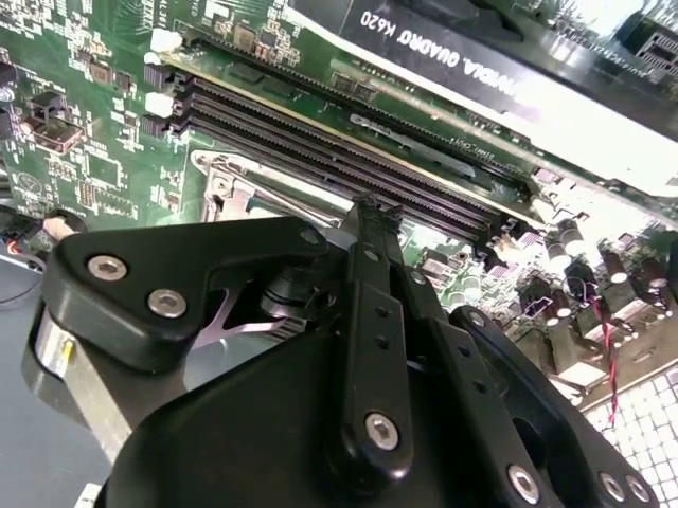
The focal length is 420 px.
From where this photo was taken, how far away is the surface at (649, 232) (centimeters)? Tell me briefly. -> About 17.0 cm from the camera.
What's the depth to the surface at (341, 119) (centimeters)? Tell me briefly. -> Maybe 13.8 cm.
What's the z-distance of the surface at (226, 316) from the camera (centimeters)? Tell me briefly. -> It's about 9.8 cm away.
